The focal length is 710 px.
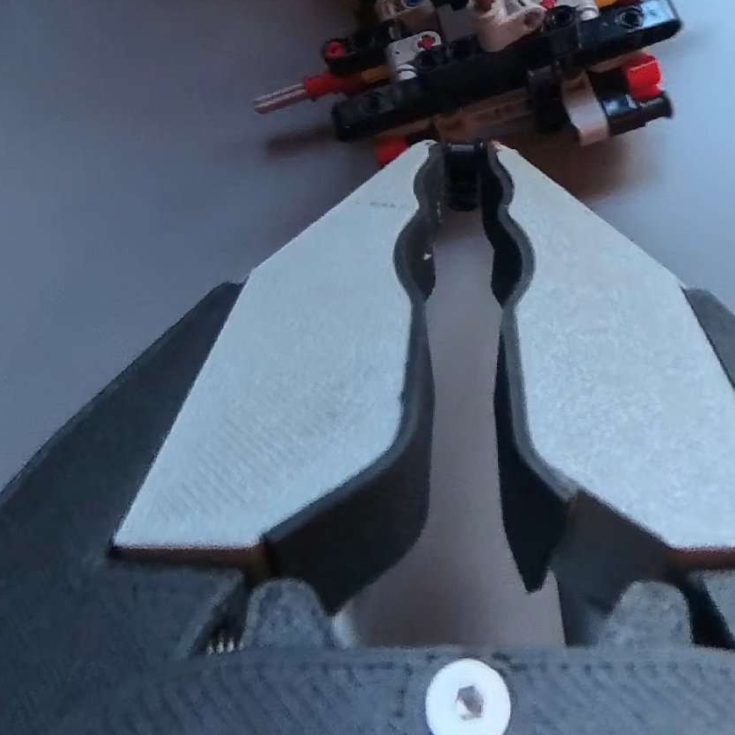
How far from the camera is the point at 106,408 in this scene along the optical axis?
85mm

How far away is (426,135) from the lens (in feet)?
0.584

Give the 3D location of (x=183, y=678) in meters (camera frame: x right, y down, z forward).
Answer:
(-0.012, 0.021, 0.059)

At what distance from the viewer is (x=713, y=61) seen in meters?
0.171

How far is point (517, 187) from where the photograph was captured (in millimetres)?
112

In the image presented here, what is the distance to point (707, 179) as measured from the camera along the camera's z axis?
16.4cm

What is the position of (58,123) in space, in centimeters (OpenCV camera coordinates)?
(-9.6, -8.1, 22.8)

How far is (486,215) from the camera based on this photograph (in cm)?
12.4

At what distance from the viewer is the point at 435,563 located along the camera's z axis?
16.3 cm

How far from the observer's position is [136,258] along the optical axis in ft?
0.676

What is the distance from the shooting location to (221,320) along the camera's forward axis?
9.4 cm
